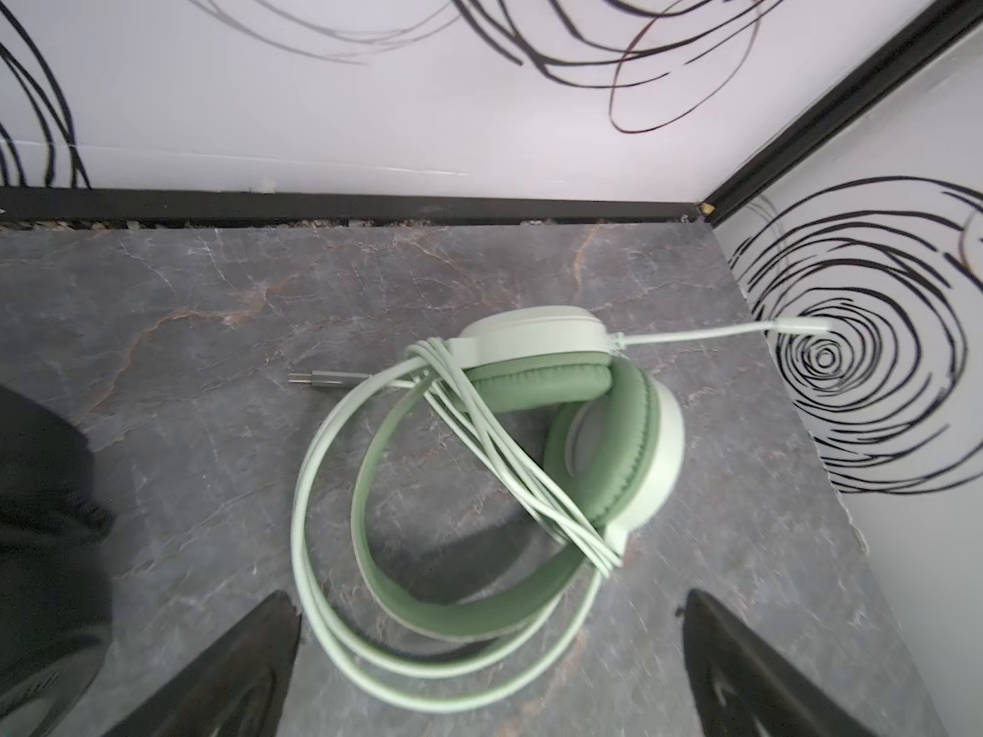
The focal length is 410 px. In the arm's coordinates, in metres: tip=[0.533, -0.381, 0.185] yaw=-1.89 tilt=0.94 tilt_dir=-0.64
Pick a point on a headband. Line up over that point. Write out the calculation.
Headband: pixel (444, 618)
Going straight down, the gripper lands at: (376, 586)
Gap right in the image: about 0.037 m
Gap up in the image: about -0.015 m
Image right, in the arm's axes = (cos(yaw), sin(yaw)) = (cos(-1.89), sin(-1.89)) = (-0.314, -0.949)
Image up, in the arm's axes = (-sin(yaw), cos(yaw)) = (0.949, -0.314)
Move = gap right * image right + gap up * image up = 0.037 * (-0.314, -0.949) + (-0.015) * (0.949, -0.314) = (-0.026, -0.030) m
Goal = tip + move = (0.533, -0.381) + (-0.026, -0.030) = (0.507, -0.411) m
Length of the move = sqrt((-0.026)^2 + (-0.030)^2) = 0.040 m
Lined up already (within 0.02 m)? 0.040 >= 0.02, so no
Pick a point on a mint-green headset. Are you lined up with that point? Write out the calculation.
Mint-green headset: pixel (626, 439)
Going straight down, the gripper lands at: (376, 586)
Gap right in the image: about 0.118 m
Gap up in the image: about 0.067 m
Image right, in the arm's axes = (cos(yaw), sin(yaw)) = (cos(-1.89), sin(-1.89)) = (-0.314, -0.949)
Image up, in the arm's axes = (-sin(yaw), cos(yaw)) = (0.949, -0.314)
Move = gap right * image right + gap up * image up = 0.118 * (-0.314, -0.949) + 0.067 * (0.949, -0.314) = (0.027, -0.133) m
Goal = tip + move = (0.533, -0.381) + (0.027, -0.133) = (0.560, -0.514) m
Length of the move = sqrt(0.027^2 + (-0.133)^2) = 0.136 m
Lined up (within 0.02 m)? 0.136 >= 0.02, so no
